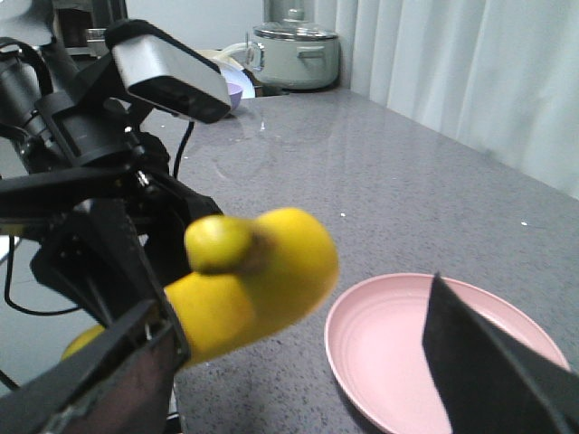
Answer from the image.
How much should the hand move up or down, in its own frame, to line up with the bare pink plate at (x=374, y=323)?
Down: 18.1 cm.

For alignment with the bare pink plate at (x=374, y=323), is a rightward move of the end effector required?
Yes.

